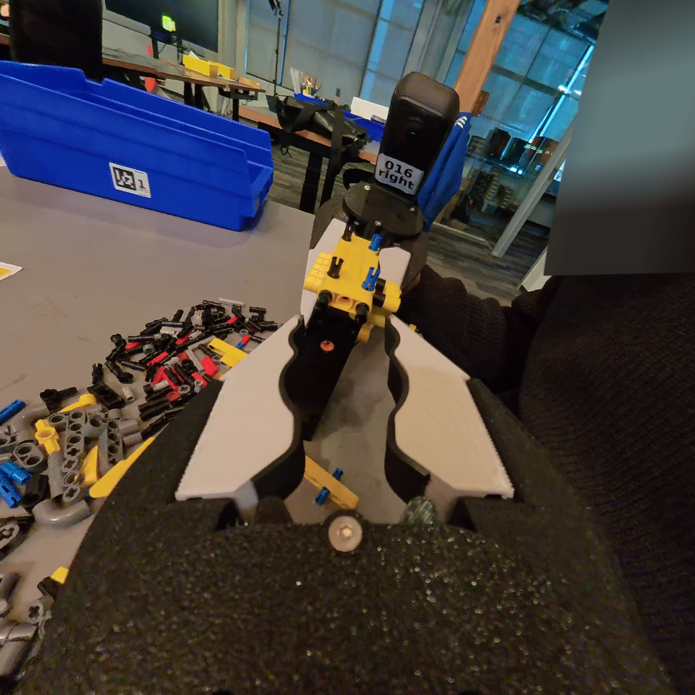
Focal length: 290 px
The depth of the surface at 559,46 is 172.2 inches.
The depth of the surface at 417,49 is 193.8 inches.
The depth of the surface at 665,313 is 7.5 inches.
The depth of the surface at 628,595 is 6.1 inches.
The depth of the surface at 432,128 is 7.7 inches.
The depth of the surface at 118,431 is 6.4 inches.
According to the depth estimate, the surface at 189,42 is 164.7 inches from the camera.
